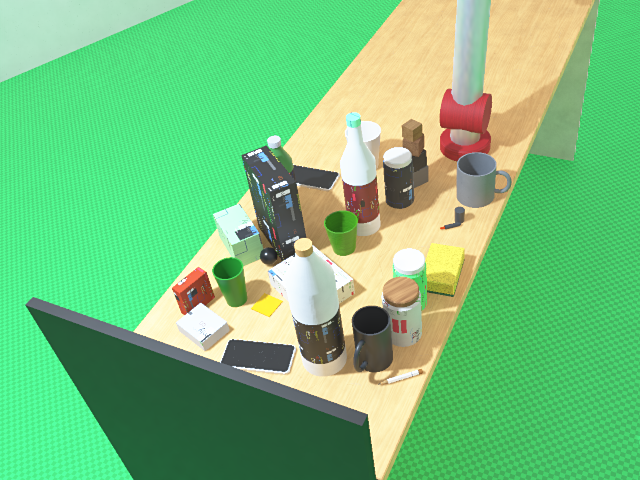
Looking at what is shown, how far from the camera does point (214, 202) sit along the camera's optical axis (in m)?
2.905

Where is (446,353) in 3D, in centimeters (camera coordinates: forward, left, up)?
(222.2, -40.0, -35.9)

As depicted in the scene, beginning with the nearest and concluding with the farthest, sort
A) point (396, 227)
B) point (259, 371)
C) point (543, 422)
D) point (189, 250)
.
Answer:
point (259, 371) < point (396, 227) < point (543, 422) < point (189, 250)

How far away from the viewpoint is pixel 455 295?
1451 mm

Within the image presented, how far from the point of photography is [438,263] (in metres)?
1.471

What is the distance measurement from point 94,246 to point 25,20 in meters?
1.725

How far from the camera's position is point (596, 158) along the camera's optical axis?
9.246ft

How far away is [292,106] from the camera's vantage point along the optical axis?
335.8cm

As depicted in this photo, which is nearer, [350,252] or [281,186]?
[281,186]

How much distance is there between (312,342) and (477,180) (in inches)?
22.60

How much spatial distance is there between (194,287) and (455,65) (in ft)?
2.593

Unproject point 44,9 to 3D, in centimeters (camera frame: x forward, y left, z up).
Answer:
(383.6, 150.3, 125.8)

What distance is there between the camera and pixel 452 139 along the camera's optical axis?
1767mm

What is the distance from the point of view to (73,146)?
3334mm

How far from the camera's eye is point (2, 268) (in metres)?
2.765

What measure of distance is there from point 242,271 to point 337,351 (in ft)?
0.898

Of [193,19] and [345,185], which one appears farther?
[193,19]

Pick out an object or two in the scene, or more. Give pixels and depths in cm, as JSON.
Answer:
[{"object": "mug", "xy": [480, 185], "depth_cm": 158.8}, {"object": "jar", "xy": [403, 310], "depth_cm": 129.2}]
